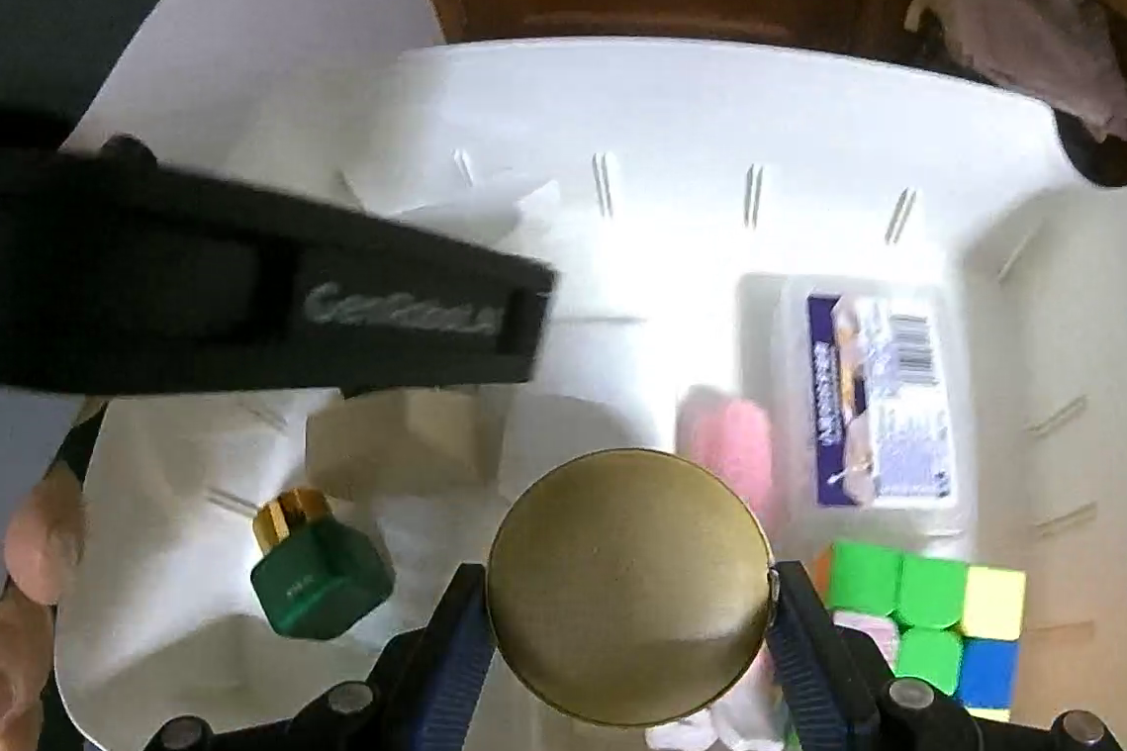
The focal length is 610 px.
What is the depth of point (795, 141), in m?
0.191
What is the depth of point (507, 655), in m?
0.106
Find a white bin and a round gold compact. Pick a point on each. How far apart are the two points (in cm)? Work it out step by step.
White bin: pixel (703, 164), depth ≈ 21.0 cm
Round gold compact: pixel (625, 570), depth ≈ 10.8 cm
Offset in the image plane ≈ 12.3 cm
Depth offset = 21.0 - 10.8 = 10.2 cm
Distance = sqrt(offset in the image plane^2 + depth offset^2) = sqrt(12.3^2 + 10.2^2) = 16.0 cm
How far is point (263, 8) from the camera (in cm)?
58.8
